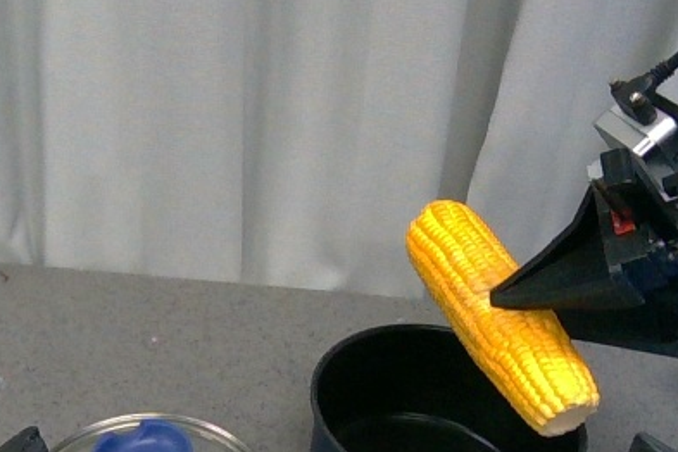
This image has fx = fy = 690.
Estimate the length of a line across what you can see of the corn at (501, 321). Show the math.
Actual size: about 13.6 cm
Edge pixels: (421, 213), (578, 423)
Apparent size = sqrt((578 - 421)^2 + (423 - 213)^2) = 262 px
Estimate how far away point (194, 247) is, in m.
0.691
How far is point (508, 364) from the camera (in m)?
0.323
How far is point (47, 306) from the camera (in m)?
0.657
